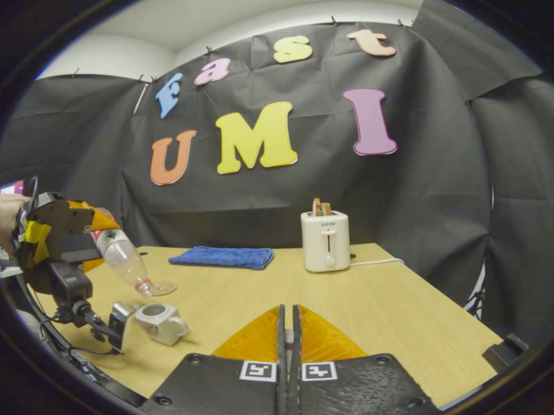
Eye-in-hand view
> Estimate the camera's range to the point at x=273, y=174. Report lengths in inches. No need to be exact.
31 inches.
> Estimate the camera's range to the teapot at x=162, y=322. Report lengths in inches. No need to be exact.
8 inches.
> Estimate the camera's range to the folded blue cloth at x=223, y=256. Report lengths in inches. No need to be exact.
26 inches.
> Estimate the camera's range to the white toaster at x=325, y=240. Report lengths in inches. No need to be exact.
20 inches.
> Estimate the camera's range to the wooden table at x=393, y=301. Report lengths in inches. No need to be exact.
12 inches.
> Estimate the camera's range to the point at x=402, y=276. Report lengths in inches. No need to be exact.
16 inches.
